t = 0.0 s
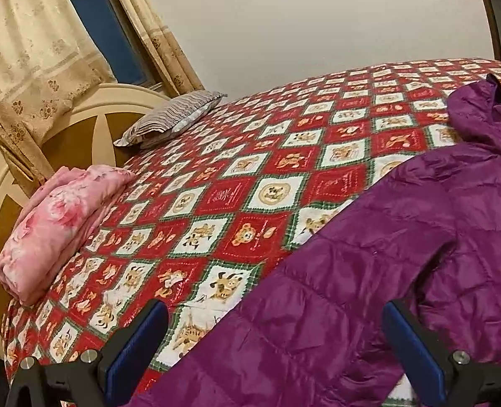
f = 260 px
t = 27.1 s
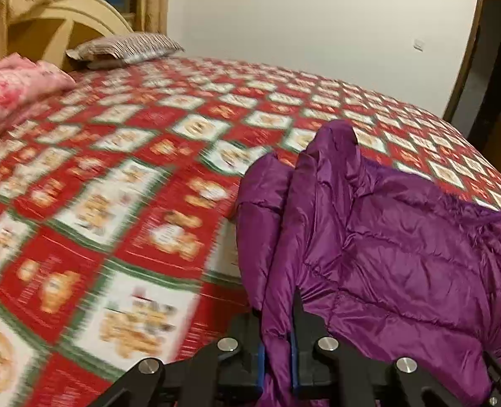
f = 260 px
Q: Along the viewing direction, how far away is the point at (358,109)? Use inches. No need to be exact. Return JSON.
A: {"value_in": 27}
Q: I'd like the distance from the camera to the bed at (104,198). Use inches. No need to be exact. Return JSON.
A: {"value_in": 10}
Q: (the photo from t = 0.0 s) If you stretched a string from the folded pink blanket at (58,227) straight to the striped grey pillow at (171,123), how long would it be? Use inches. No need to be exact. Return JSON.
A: {"value_in": 29}
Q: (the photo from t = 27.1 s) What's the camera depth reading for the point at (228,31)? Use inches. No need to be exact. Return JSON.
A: {"value_in": 71}
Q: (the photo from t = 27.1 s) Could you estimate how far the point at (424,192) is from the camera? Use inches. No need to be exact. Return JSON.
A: {"value_in": 10}
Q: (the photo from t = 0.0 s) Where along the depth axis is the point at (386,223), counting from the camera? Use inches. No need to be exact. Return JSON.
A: {"value_in": 9}
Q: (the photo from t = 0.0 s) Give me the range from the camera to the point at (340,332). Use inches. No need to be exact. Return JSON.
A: {"value_in": 6}
